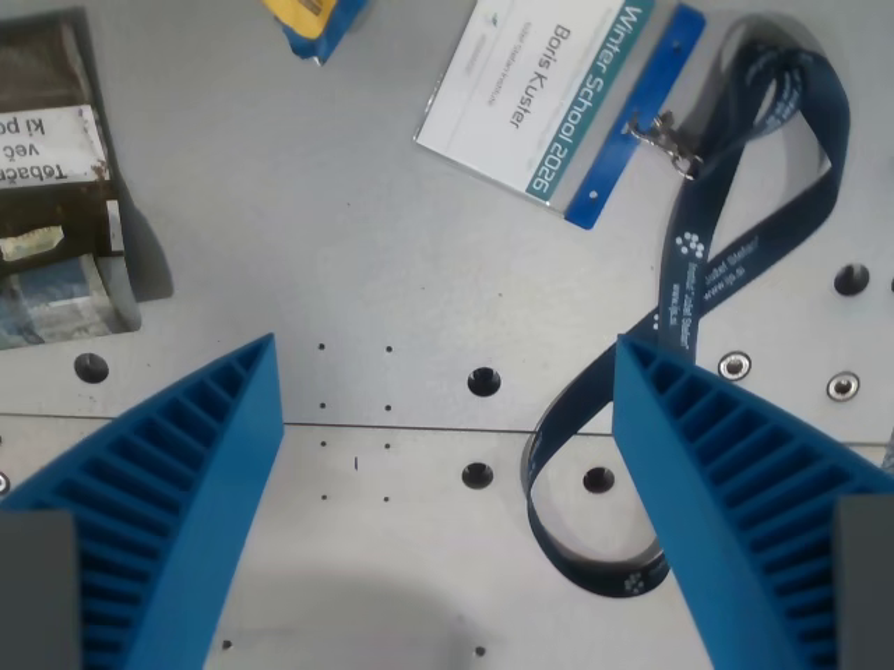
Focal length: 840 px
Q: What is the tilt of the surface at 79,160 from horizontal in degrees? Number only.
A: 1
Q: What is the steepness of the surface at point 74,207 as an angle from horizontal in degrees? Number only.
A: 26
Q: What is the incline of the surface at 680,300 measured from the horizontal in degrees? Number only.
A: 7
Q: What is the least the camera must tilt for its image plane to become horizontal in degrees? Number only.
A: 24
